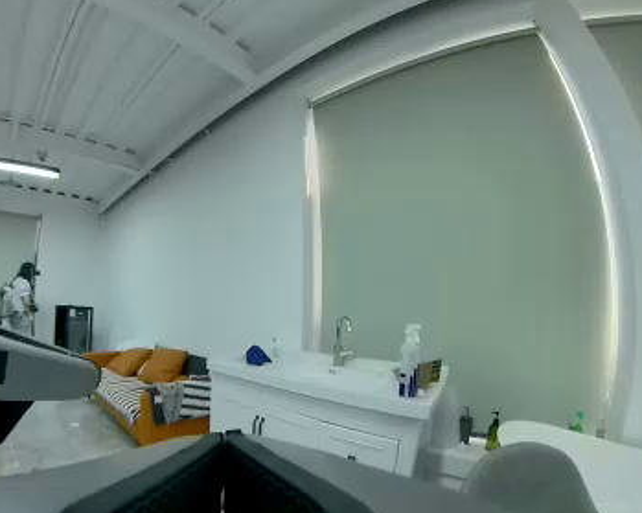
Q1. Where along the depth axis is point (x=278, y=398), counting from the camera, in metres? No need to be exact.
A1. 1.03

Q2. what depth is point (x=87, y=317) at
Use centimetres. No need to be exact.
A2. 278

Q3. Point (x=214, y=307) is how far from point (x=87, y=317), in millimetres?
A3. 2497

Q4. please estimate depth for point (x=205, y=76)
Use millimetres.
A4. 1995

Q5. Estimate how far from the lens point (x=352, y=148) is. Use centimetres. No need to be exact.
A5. 185

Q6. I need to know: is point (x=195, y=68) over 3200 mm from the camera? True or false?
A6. false

